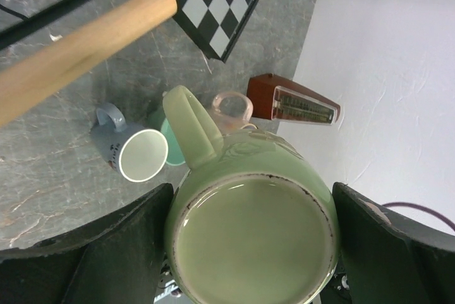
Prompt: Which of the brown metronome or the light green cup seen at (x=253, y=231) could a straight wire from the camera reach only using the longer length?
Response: the brown metronome

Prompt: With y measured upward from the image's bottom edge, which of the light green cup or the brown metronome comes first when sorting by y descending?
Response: the brown metronome

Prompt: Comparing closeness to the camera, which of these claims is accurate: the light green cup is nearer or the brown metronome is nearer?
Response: the light green cup is nearer

